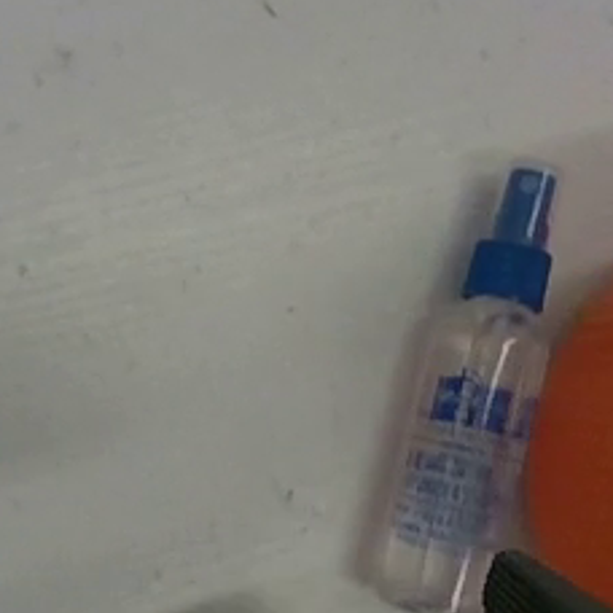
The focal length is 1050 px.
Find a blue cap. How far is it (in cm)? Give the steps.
Position in the image: (506, 272)
Edges: (503, 296), (527, 164)
Apparent size = √((527 - 503)² + (296 - 164)²) = 134 px
Real size ≈ 3.8 cm
Distance = focal length · real size / apparent size = 1050 · 3.8 / 134 = 29.8 cm
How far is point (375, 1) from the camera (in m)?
0.299
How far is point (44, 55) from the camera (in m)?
0.279
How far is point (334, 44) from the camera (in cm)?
29.7
